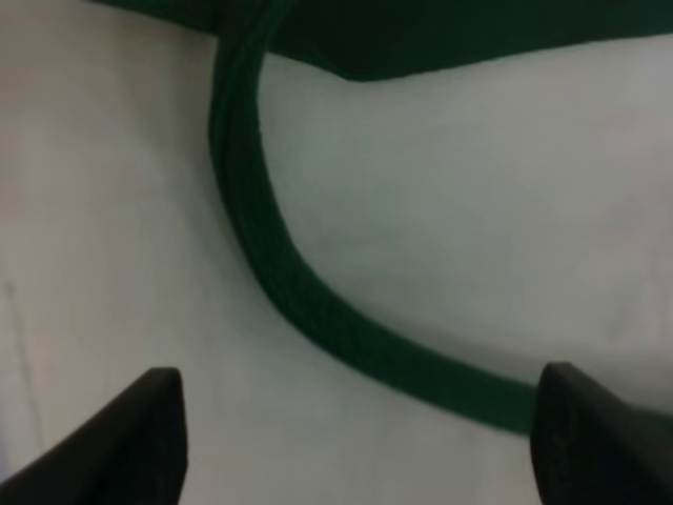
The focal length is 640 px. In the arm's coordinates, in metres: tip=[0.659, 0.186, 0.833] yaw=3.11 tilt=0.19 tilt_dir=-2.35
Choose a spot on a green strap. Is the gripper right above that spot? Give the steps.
Green strap: pixel (359, 39)
Where the gripper would land: (316, 279)
Gap right in the image ~ 0.014 m
Gap up in the image ~ 0.073 m
Image right, in the arm's axes = (cos(yaw), sin(yaw)) = (cos(3.11), sin(3.11)) = (-1.000, 0.032)
Image up, in the arm's axes = (-sin(yaw), cos(yaw)) = (-0.032, -1.000)
Move = gap right * image right + gap up * image up = 0.014 * (-1.000, 0.032) + 0.073 * (-0.032, -1.000) = (-0.016, -0.073) m
Goal = tip + move = (0.659, 0.186) + (-0.016, -0.073) = (0.643, 0.113) m
Distance to move = sqrt((-0.016)**2 + (-0.073)**2) = 0.075 m
Lined up (within 0.02 m)? 0.075 >= 0.02, so no
